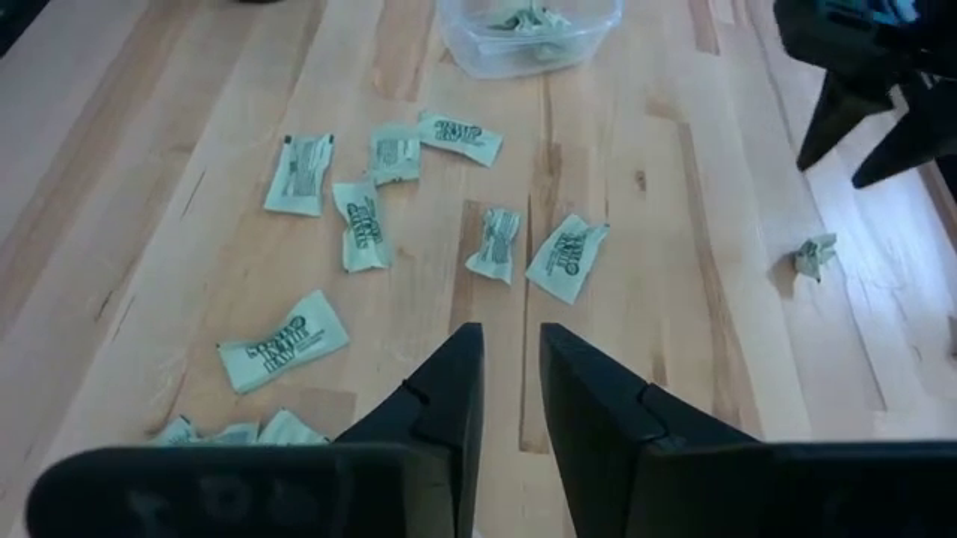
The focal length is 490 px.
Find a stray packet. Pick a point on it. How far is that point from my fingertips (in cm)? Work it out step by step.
Where the fingertips would meet: pixel (523, 349), depth: about 10.9 cm
Stray packet: pixel (293, 196), depth: about 30.1 cm
Ahead = object depth - fingertip depth = 30.1 - 10.9 = 19.2 cm
Right of the fingertips: about -12.4 cm
Down from the fingertips: about -6.2 cm
Total distance = sqrt(ahead^2 + right^2 + down^2) = sqrt(19.2^2 + (-12.4)^2 + (-6.2)^2) = 23.7 cm
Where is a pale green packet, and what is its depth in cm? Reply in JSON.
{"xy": [310, 335], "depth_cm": 26.4}
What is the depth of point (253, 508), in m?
0.04
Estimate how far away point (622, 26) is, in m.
0.44
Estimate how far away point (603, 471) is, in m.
0.07
